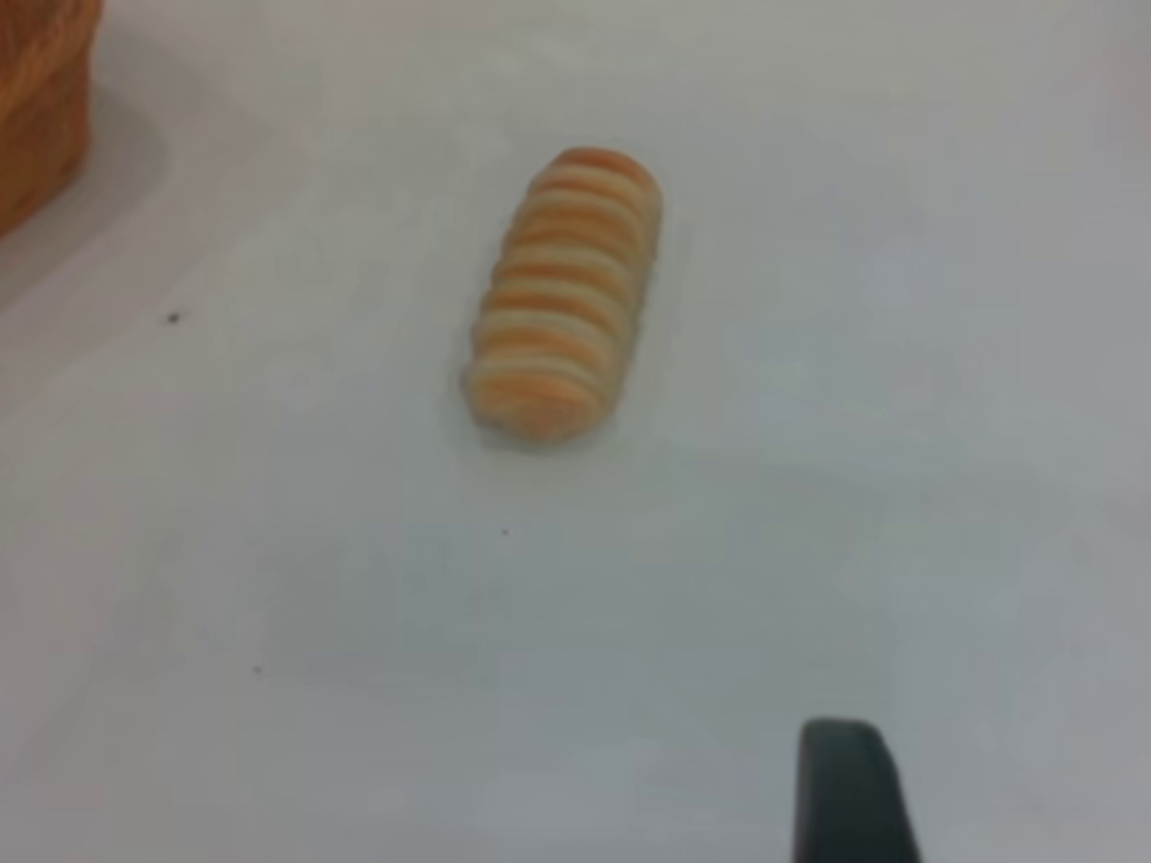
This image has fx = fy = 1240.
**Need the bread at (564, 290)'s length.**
Around 13.2 centimetres, longest side.

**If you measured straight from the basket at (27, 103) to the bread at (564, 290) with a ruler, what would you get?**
About 21.5 centimetres.

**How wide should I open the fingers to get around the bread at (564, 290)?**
Just about 6.4 centimetres.

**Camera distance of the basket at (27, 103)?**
Depth: 47.8 centimetres.

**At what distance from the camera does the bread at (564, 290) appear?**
Roughly 49.3 centimetres from the viewpoint.

